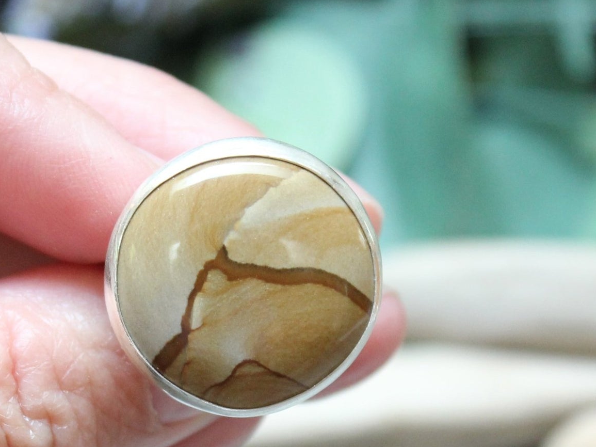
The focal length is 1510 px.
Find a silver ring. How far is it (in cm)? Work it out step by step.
Location: (243, 276)
Opposite edges: (155, 381), (333, 170)
Apparent size = √((333 − 155)² + (381 − 170)²) = 276 px
Physical size ≈ 2.4 cm
Distance from the camera = focal length × physical size ÷ apparent size = 1510 × 2.4 ÷ 276 = 13.1 cm
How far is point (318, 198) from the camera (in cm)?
13.0
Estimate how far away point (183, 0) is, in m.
0.264
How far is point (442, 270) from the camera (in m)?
0.234
